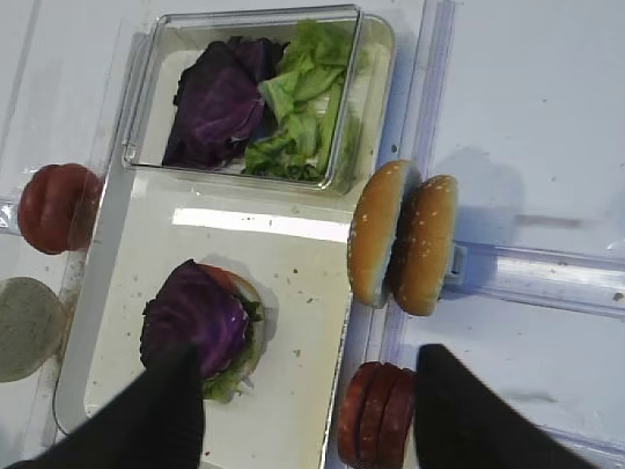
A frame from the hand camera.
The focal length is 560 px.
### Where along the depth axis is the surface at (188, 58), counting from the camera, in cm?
52.9cm

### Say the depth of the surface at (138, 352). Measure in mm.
488mm

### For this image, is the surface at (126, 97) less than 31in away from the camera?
Yes

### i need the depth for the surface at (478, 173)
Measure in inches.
15.5in

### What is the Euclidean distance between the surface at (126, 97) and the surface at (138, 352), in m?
0.236m

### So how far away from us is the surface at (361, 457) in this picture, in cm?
34.0cm

